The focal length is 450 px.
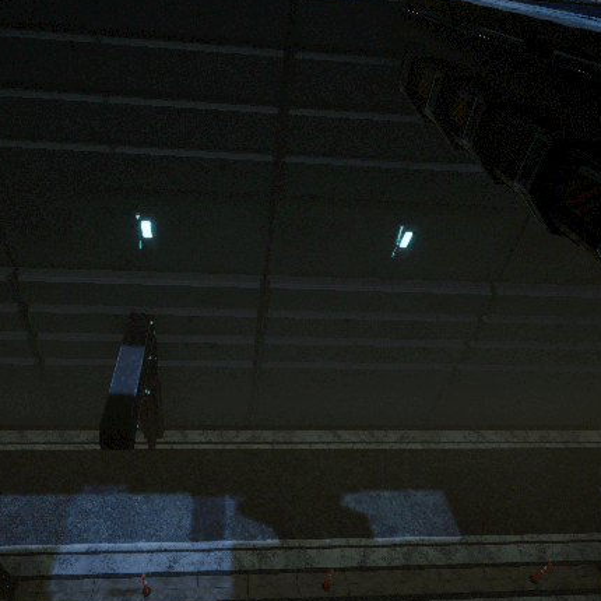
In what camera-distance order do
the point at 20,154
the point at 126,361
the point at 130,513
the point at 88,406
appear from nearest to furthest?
the point at 20,154
the point at 126,361
the point at 130,513
the point at 88,406

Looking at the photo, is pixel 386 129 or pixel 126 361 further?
pixel 126 361

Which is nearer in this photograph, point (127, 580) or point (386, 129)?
point (386, 129)

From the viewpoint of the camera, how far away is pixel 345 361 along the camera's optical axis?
42.7 feet

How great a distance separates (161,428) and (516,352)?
10.8 metres

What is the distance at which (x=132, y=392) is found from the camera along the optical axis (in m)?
9.01

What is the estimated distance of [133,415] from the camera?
8724 millimetres

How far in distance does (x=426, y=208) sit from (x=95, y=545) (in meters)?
11.7

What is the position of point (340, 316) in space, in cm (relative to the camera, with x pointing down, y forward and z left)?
(43, 1198, -101)

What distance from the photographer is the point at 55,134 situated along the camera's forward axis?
320 inches

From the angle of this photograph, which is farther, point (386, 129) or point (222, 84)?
point (386, 129)

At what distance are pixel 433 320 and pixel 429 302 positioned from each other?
700mm

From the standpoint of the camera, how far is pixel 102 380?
12.3 m

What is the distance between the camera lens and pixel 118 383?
9122 mm

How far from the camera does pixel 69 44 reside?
24.0 ft

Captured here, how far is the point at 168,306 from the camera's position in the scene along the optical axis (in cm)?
1098

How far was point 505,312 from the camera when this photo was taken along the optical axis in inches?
496

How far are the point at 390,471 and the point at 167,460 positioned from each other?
692 centimetres

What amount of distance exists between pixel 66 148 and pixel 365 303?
7.71 meters

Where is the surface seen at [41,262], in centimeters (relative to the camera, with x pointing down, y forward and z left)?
(-90, 995, 609)

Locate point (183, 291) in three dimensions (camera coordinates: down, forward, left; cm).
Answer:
(-22, 1075, 289)

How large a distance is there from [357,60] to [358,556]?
38.5 ft

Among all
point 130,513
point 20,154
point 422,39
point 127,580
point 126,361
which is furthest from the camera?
point 130,513
